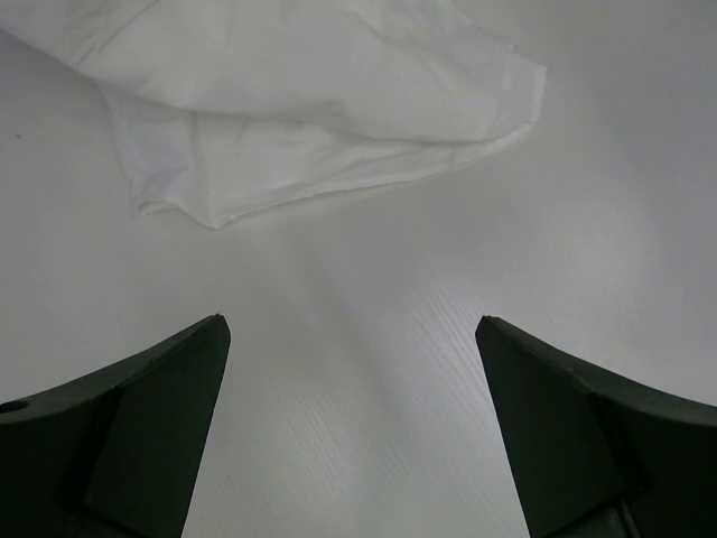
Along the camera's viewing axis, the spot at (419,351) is 34.2 centimetres out.
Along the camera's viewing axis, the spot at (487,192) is 35.7 centimetres out.
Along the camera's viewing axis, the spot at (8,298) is 36.8 centimetres out.
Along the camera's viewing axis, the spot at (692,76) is 36.4 centimetres out.
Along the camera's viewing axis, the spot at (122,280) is 36.4 centimetres out.
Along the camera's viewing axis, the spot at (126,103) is 36.9 centimetres out.
